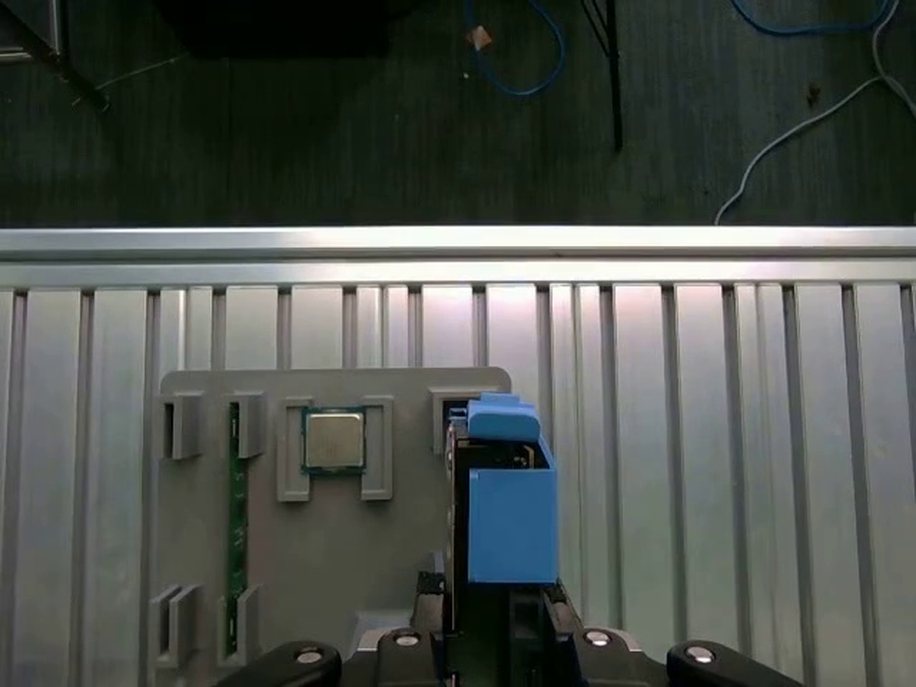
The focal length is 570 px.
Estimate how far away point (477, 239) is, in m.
0.352
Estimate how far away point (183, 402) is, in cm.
30.9
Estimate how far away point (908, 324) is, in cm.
36.3
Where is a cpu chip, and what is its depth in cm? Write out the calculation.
Location: (334, 440)
Endpoints: (305, 441), (364, 441)
Size in pixels = 364 - 305 = 59 px
True size ≈ 3.3 cm
Depth = focal length × true size / size in pixels = 570 × 3.3 / 59 = 31.9 cm
